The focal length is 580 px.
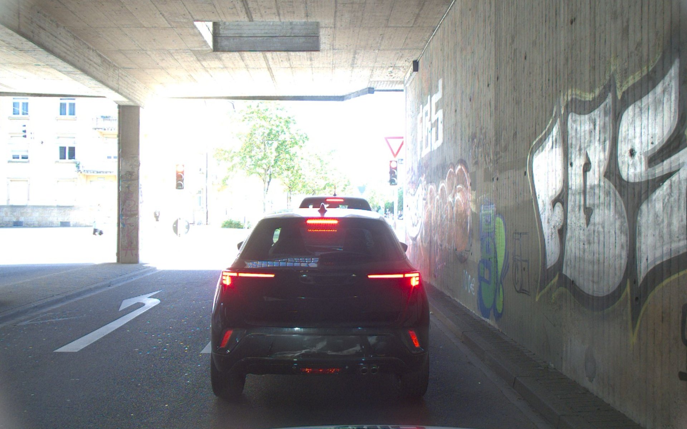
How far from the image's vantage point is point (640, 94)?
4129 millimetres

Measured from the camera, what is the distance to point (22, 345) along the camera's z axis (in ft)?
21.5

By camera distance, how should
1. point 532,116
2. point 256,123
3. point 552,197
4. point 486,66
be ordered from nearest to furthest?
point 552,197 → point 532,116 → point 486,66 → point 256,123

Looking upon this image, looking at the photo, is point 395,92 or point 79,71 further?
point 395,92

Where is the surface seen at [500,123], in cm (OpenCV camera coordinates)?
(191, -105, 726)

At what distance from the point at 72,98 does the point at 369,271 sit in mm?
15845

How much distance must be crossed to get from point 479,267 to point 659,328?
14.8ft

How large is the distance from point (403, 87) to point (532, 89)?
34.8 ft

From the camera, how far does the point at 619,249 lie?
4.35 meters

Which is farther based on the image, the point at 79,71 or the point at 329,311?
the point at 79,71

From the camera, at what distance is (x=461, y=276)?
9487 millimetres

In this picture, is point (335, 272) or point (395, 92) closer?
point (335, 272)

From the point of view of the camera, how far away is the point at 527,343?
20.9 feet

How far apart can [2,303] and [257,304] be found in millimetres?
6160

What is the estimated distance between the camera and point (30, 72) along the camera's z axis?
14320mm

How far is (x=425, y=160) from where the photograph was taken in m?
12.7

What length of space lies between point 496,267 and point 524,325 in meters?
1.19

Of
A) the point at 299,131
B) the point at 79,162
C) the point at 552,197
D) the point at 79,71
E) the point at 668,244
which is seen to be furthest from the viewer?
the point at 299,131

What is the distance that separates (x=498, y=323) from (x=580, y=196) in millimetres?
2802

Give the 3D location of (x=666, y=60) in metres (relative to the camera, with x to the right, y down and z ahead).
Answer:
(2.08, -0.94, 3.78)

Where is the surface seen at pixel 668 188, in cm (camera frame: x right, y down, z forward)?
(207, -14, 375)

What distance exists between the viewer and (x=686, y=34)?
356 centimetres

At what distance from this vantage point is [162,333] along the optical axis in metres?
7.18
